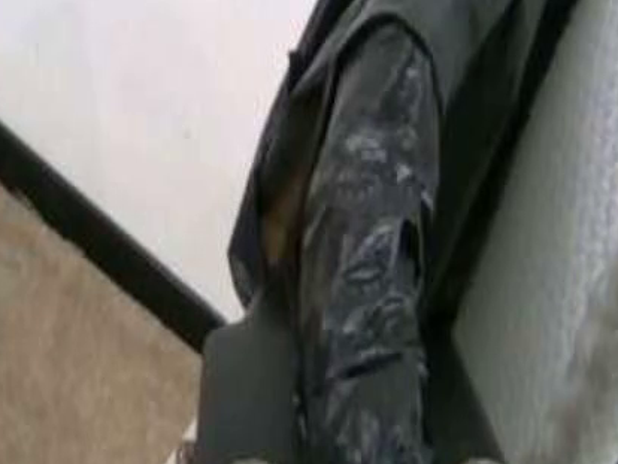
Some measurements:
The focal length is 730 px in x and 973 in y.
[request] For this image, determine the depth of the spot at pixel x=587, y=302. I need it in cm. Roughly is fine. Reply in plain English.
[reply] Roughly 15 cm from the viewpoint.
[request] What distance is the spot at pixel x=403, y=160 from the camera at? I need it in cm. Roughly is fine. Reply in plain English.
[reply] Its depth is about 13 cm.
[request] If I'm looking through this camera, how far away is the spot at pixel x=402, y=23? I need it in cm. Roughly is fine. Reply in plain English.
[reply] Roughly 14 cm.
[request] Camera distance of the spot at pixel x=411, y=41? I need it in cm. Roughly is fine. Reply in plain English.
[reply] Depth: 14 cm.
